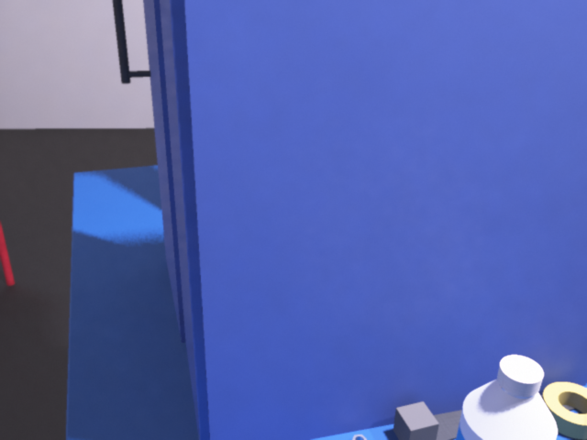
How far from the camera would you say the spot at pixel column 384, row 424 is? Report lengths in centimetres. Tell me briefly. Roughly 57.5 cm.
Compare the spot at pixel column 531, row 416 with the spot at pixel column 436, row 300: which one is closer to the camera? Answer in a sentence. The spot at pixel column 531, row 416 is closer to the camera.
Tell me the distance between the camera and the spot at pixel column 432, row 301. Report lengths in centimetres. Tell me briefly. Roughly 51.7 cm.
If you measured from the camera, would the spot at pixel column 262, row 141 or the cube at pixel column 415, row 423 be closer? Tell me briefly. The spot at pixel column 262, row 141 sits closer.
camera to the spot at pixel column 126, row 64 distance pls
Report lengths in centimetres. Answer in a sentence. The camera is 68.3 cm from the spot at pixel column 126, row 64.
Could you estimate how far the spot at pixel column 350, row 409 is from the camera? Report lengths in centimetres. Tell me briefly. Approximately 55.3 cm.
